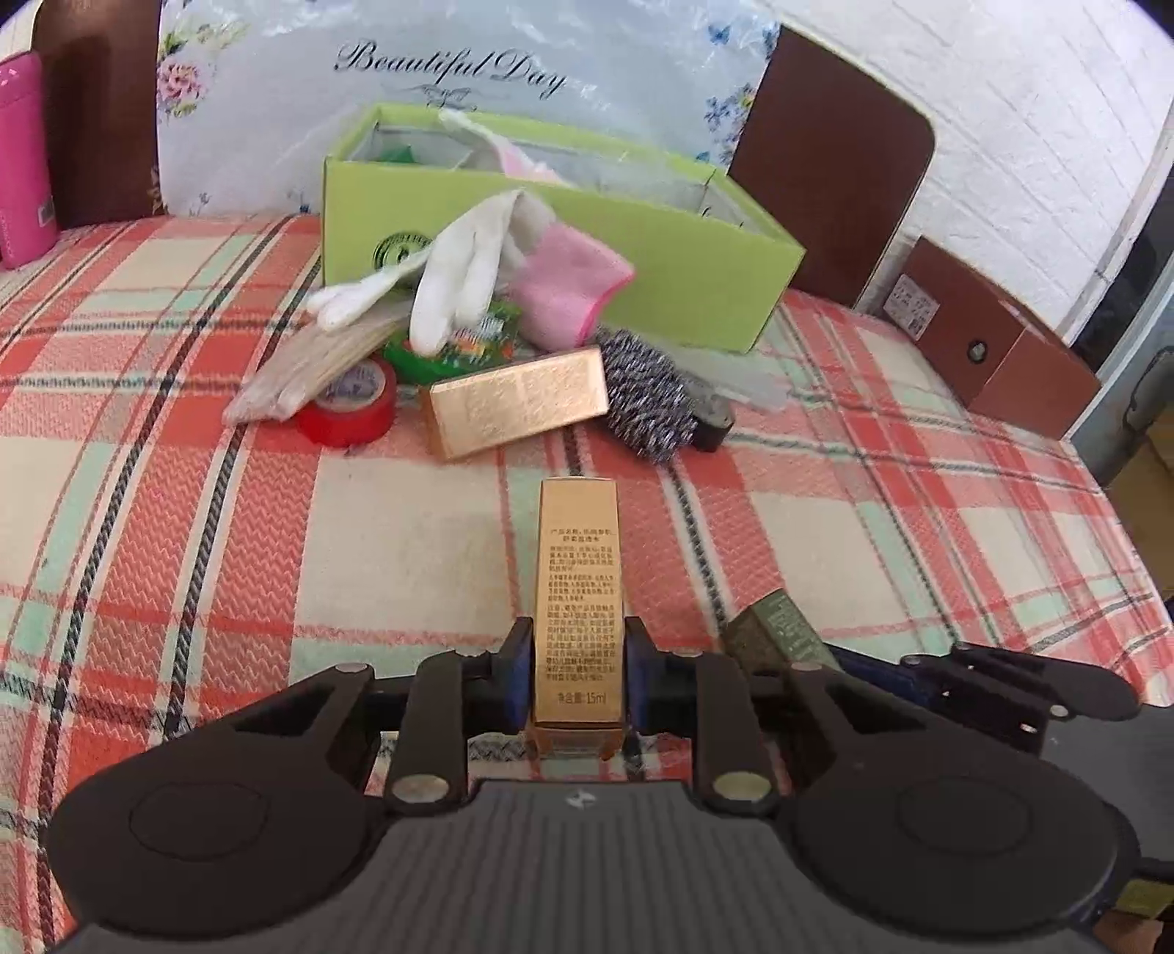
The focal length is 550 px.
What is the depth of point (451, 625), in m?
0.18
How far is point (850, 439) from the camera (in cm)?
33.8
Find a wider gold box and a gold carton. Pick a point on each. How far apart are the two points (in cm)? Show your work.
Wider gold box: pixel (580, 594), depth: about 13.9 cm
Gold carton: pixel (511, 402), depth: about 22.3 cm
Gap across the image: about 7.0 cm
Depth gap = 22.3 - 13.9 = 8.4 cm
Straight-line distance = sqrt(gap across the image^2 + depth gap^2) = sqrt(7.0^2 + 8.4^2) = 10.9 cm
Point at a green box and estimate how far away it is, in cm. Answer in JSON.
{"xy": [715, 263], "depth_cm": 29.2}
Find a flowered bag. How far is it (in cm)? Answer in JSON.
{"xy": [258, 84], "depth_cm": 26.5}
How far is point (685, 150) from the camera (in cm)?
37.8
